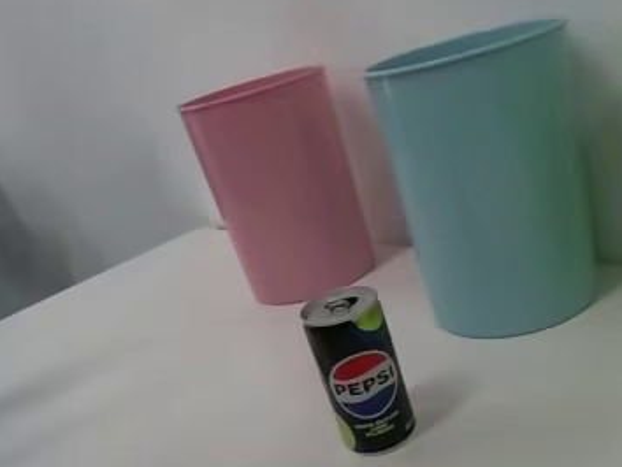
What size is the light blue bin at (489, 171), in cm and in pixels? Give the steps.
Real size ~ 26.5 cm
Edge pixels: (462, 38), (531, 330)
Size in pixels = sqrt((531 - 462)**2 + (330 - 38)**2) = 300 px
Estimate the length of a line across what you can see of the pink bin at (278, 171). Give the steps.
Real size ~ 14.2 cm
Edge pixels: (219, 207), (348, 169)
Size in pixels = sqrt((348 - 219)**2 + (207 - 169)**2) = 134 px
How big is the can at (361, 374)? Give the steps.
Real size ~ 11.3 cm
Edge pixels: (333, 290), (387, 450)
Size in pixels = sqrt((387 - 333)**2 + (450 - 290)**2) = 169 px
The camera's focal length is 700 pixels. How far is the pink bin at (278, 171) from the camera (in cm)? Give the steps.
Depth = focal length * real size / size in pixels = 700 * 14.2 / 134 = 74.2 cm
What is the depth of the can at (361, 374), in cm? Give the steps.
Depth = focal length * real size / size in pixels = 700 * 11.3 / 169 = 46.8 cm
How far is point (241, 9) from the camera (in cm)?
81.7
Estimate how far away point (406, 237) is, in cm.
82.5
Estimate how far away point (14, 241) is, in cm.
198.8
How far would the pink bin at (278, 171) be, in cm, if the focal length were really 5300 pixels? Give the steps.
Depth = focal length * real size / size in pixels = 5300 * 14.2 / 134 = 561.6 cm
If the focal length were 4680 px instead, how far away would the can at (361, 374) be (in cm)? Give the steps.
Depth = focal length * real size / size in pixels = 4680 * 11.3 / 169 = 312.9 cm
